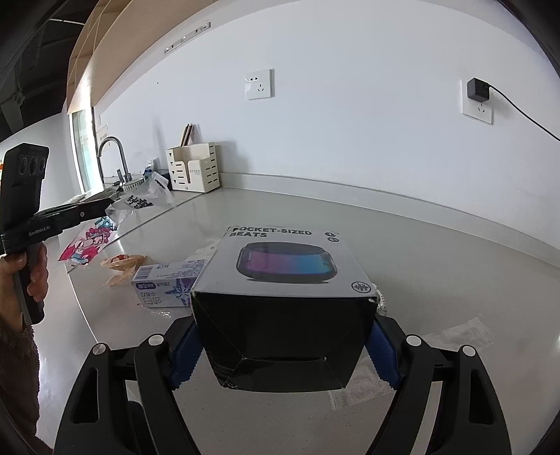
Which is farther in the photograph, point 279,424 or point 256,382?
point 279,424

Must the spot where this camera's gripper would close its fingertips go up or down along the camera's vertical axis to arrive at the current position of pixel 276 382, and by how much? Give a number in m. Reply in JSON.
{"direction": "down", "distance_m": 0.039}

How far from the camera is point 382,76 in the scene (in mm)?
344

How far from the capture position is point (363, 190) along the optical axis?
506mm

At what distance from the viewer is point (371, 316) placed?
0.280ft

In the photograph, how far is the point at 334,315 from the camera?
84 mm

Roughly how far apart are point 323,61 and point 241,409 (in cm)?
65.6

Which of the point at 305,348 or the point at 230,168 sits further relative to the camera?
the point at 230,168

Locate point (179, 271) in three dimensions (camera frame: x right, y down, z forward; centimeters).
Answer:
(-12.9, 3.6, 25.2)

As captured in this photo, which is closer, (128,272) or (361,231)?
(128,272)

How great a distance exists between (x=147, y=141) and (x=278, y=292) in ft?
3.810

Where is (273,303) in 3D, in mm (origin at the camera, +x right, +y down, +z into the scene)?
(-3, 23, 81)

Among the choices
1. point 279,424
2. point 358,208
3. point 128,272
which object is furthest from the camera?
point 358,208

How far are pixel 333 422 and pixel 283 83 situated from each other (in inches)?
26.30

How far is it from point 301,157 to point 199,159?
35.5 centimetres

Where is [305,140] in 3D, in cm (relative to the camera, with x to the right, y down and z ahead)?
(6.5, -27.2, 52.5)

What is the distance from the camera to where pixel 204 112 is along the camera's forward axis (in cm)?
62.4

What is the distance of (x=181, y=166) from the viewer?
66.9cm

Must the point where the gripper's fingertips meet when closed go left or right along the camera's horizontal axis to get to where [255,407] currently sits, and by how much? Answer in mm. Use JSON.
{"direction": "left", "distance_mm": 24}

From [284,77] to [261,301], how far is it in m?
0.594

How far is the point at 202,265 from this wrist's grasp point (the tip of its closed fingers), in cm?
16.4

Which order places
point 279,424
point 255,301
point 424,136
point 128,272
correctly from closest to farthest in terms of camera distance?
point 255,301 → point 279,424 → point 128,272 → point 424,136

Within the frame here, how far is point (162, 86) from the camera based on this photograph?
0.643 metres

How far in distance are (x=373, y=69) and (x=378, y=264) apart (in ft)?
1.439

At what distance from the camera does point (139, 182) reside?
30.06 inches

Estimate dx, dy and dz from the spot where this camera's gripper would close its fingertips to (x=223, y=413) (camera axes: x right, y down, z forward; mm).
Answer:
(-53, 117, 17)

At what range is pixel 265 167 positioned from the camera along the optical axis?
2.052ft
